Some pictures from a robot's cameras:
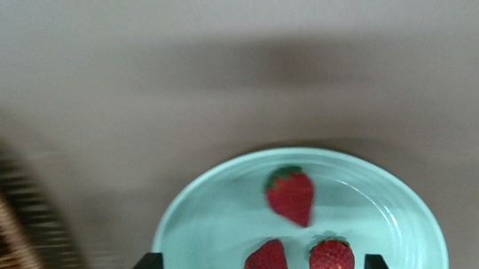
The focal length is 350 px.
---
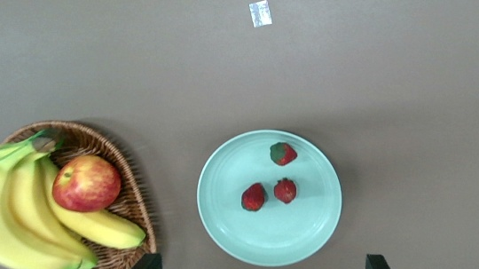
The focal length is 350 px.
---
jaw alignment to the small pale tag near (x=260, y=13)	24 mm left; 189 mm up.
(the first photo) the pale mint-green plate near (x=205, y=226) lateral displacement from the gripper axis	47 mm left.
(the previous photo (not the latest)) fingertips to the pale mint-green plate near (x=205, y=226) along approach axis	76 mm.
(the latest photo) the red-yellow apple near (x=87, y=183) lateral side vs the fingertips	Left.
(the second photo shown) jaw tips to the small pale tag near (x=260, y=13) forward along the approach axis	296 mm.
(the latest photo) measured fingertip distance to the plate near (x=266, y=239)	352 mm.
